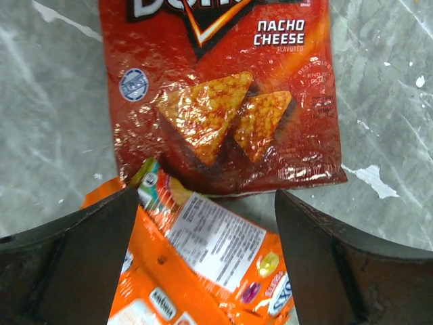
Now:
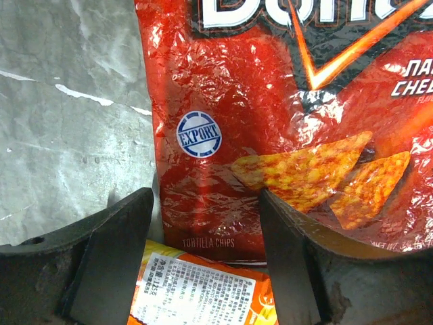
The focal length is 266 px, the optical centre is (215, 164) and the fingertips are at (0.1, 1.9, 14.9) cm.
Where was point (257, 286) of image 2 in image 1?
[266, 236]
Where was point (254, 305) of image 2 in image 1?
[262, 249]
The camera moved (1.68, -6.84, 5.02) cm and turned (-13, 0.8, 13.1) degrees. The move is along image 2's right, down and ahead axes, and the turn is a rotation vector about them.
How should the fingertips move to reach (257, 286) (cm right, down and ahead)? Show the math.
Match in image 1: (266, 236)
Lens distortion: small
Without the rotation = (266, 236) rotated by (13, -0.8, -13.1) degrees = (268, 162)
Shift in y = 162 − 286 = -124 px
Pixels from centre = 162 − 164 = -2 px
Depth = (focal length × move down − pixels from centre × move ahead) ÷ shift = (266 × (-6.84) − (-2) × 5.02) ÷ (-124) = (-1819.44 − (-10.04)) ÷ (-124) = -1809.4 ÷ (-124) = 14.6 cm
Right of the camera = (x − centre x) × depth ÷ focal length = (257 − 215) × 14.6 ÷ 266 = 2.3 cm
Down from the camera = (y − centre y) × depth ÷ focal length = (286 − 164) × 14.6 ÷ 266 = 6.7 cm
Offset = (right, down, depth) − fingertips = (2.3, 6.7, 14.6) − (0.1, 1.9, 14.9) = (2.2, 4.8, -0.3) cm
Between the fingers? no
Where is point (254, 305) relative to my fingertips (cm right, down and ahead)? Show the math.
Match in image 1: (262, 249)
Lens distortion: small
Without the rotation = (262, 249) rotated by (13, -0.8, -13.1) degrees = (267, 175)
Shift in y = 175 − 305 = -130 px
Pixels from centre = 175 − 164 = 11 px
Depth = (focal length × move down − pixels from centre × move ahead) ÷ shift = (266 × (-6.84) − 11 × 5.02) ÷ (-130) = (-1819.44 − 55.22) ÷ (-130) = -1874.66 ÷ (-130) = 14.4 cm
Right of the camera = (x − centre x) × depth ÷ focal length = (254 − 215) × 14.4 ÷ 266 = 2.1 cm
Down from the camera = (y − centre y) × depth ÷ focal length = (305 − 164) × 14.4 ÷ 266 = 7.6 cm
Offset = (right, down, depth) − fingertips = (2.1, 7.6, 14.4) − (0.1, 1.9, 14.9) = (2.0, 5.7, -0.5) cm
Between the fingers? no
